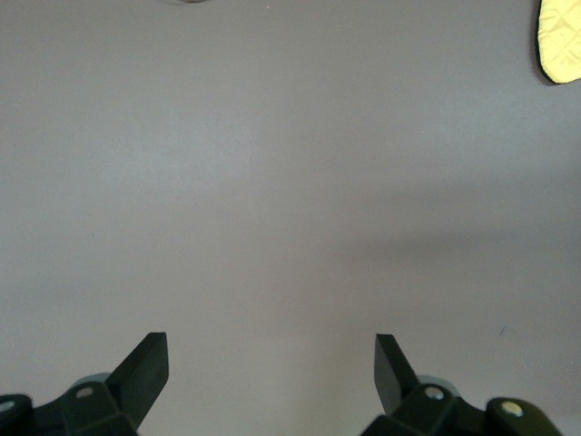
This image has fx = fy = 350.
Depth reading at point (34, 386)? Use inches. 26.4in.
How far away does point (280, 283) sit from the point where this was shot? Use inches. 24.5in.
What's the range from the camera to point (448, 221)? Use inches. 23.5in.
